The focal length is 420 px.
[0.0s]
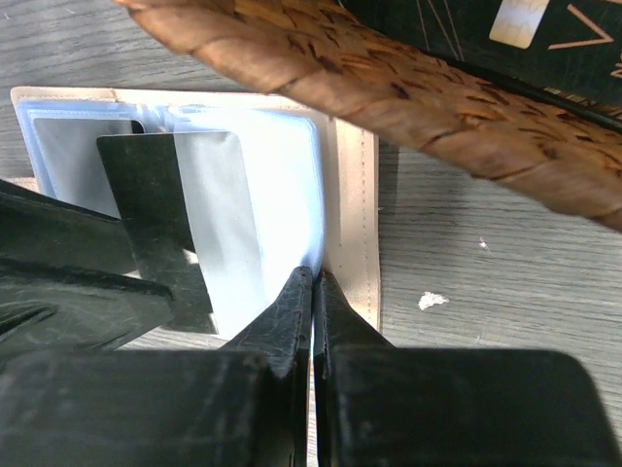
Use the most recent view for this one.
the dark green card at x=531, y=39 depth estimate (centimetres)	8.4
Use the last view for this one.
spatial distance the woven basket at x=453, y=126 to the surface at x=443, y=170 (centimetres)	8.4
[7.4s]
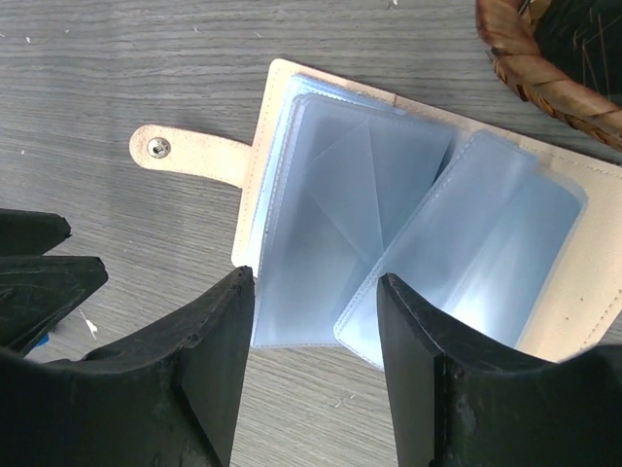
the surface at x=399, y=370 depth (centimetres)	10.7
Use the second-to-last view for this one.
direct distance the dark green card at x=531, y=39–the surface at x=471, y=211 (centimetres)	5.0
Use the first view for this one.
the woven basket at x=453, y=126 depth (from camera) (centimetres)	4.1
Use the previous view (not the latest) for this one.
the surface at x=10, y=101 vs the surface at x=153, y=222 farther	surface at x=10, y=101
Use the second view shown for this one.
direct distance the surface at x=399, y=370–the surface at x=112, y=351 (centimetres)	6.7
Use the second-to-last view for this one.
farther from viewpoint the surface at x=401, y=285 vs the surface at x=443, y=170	surface at x=401, y=285
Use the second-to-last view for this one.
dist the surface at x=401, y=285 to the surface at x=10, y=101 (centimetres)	18.5
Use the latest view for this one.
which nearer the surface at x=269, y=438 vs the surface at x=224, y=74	surface at x=224, y=74
